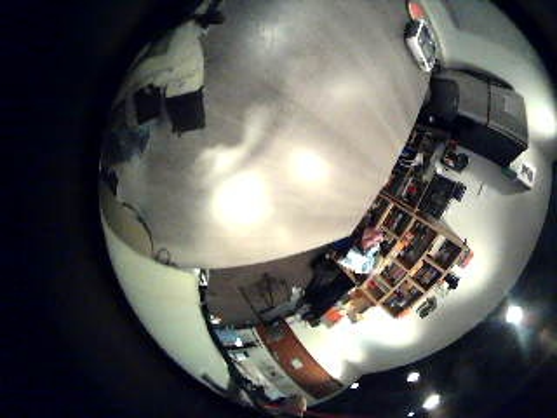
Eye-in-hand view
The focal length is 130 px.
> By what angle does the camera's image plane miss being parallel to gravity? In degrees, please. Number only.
50
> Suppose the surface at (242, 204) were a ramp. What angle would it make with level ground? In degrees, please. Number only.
0
